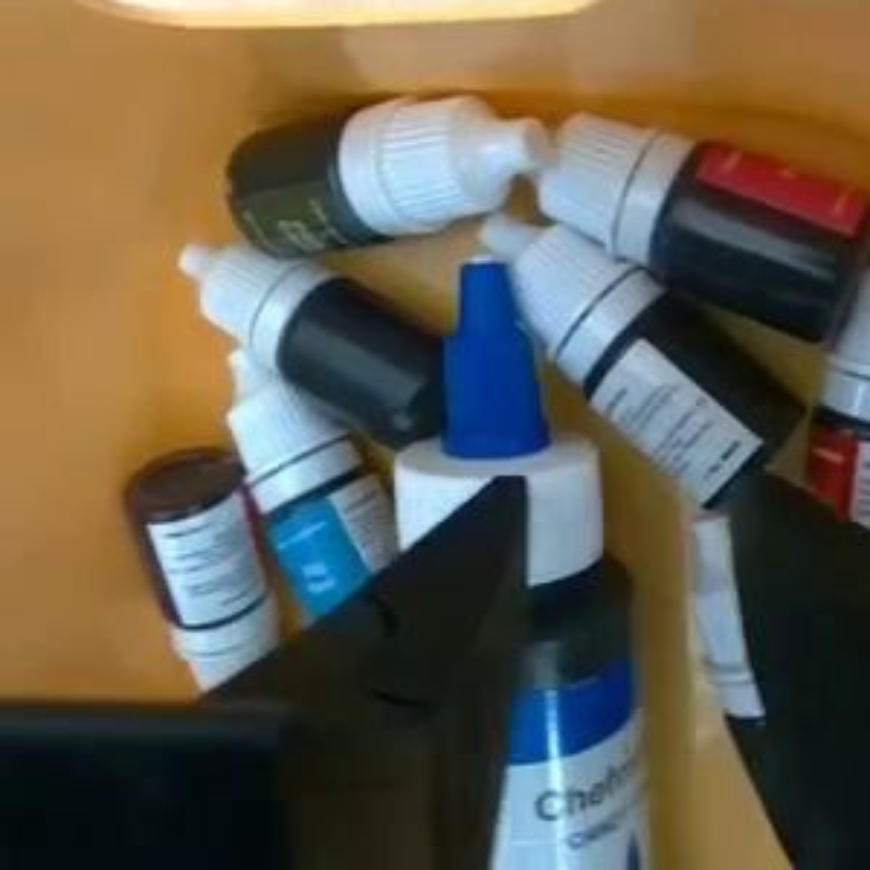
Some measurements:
Question: Work out the camera-relative left/right, up/down and forward/back move that takes the white cap at (430, 155) to the spot where the blue-capped bottle at (572, 813) is.
Answer: right: 1.7 cm; down: 8.1 cm; forward: 0.4 cm

Question: is the white cap at (430, 155) more than 3 cm across
Answer: no

